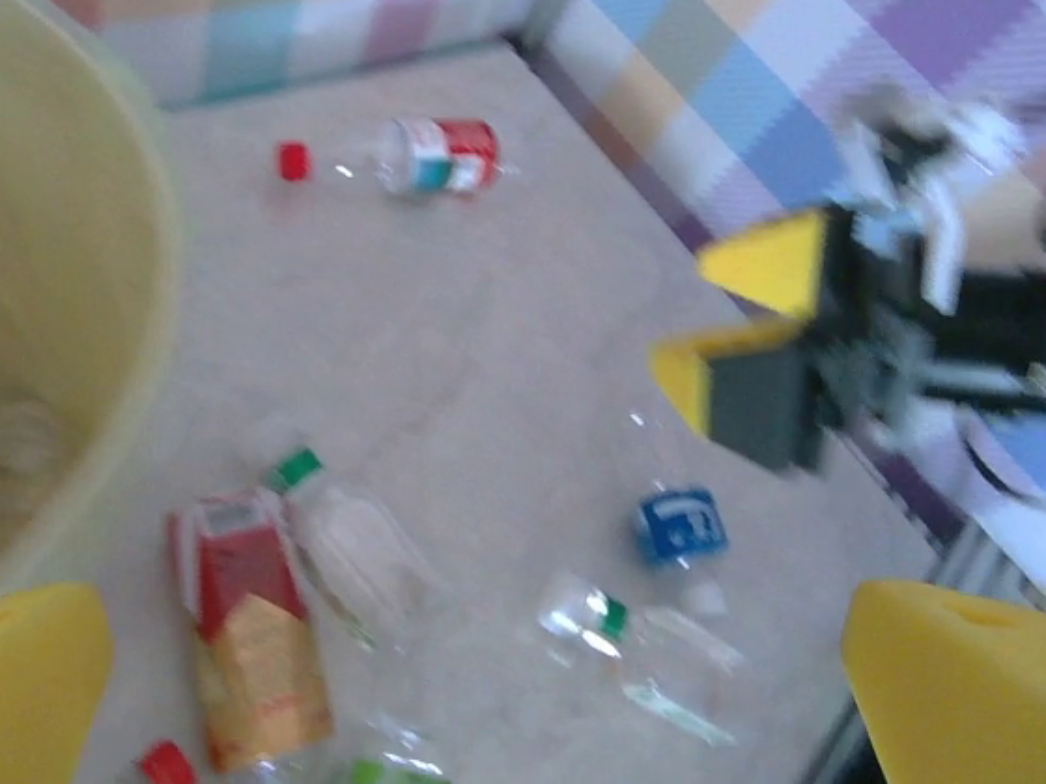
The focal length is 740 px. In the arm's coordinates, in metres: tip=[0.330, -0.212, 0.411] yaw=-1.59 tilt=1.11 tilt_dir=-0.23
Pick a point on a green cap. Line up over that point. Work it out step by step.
Green cap: pixel (303, 462)
Going straight down, the gripper lands: below the image
Offset right in the image ≈ 0.026 m
Offset up in the image ≈ 0.180 m
Image right, in the arm's axes = (cos(yaw), sin(yaw)) = (cos(-1.59), sin(-1.59)) = (-0.019, -1.000)
Image up, in the arm's axes = (-sin(yaw), cos(yaw)) = (1.000, -0.019)
Move = offset right × image right + offset up × image up = 0.026 × (-0.019, -1.000) + 0.180 × (1.000, -0.019) = (0.180, -0.029) m
New position = tip + move = (0.330, -0.212) + (0.180, -0.029) = (0.510, -0.241) m
Length of the move = √(0.180² + (-0.029)²) = 0.182 m
Lined up before the move (within 0.02 m)? 0.182 ≥ 0.02, so no
